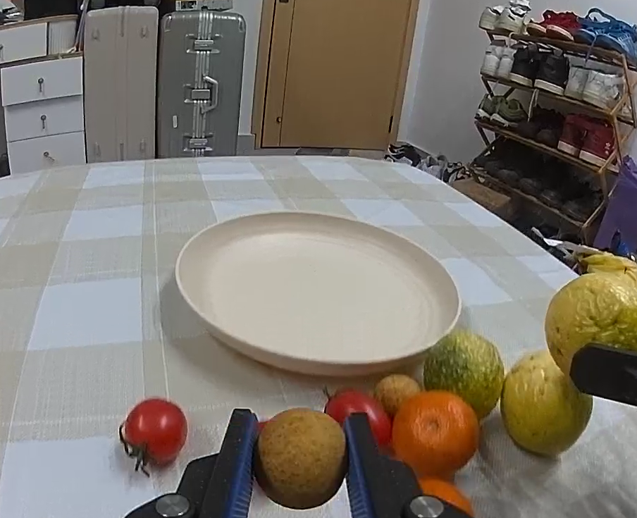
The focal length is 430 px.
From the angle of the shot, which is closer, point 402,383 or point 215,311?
point 402,383

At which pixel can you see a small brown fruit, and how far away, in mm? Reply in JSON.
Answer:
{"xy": [302, 458], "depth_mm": 99}

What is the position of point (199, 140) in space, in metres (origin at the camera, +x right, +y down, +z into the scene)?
(-0.530, -0.547, 1.871)

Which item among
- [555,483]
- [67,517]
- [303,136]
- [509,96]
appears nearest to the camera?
[67,517]

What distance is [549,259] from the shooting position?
0.539 meters

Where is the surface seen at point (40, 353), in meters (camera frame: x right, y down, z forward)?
(-0.197, 0.062, 0.256)

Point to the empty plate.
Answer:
(199,299)

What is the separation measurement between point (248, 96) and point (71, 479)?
7.635ft

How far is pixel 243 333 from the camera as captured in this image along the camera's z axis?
0.995 ft

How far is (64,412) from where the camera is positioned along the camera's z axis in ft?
0.713

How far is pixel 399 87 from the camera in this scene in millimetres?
2582

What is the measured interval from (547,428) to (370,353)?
0.136 metres

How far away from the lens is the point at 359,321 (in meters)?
0.338

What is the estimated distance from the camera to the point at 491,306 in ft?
1.312

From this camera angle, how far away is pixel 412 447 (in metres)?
0.208

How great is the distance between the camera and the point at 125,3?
5.147ft

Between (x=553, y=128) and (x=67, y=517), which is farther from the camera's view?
(x=553, y=128)

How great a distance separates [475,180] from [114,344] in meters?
2.099

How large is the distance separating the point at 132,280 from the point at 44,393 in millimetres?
147
